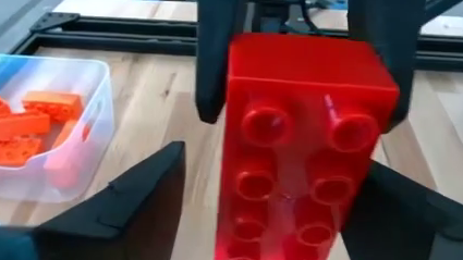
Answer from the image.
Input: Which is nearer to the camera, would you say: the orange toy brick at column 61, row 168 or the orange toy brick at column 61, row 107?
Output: The orange toy brick at column 61, row 168.
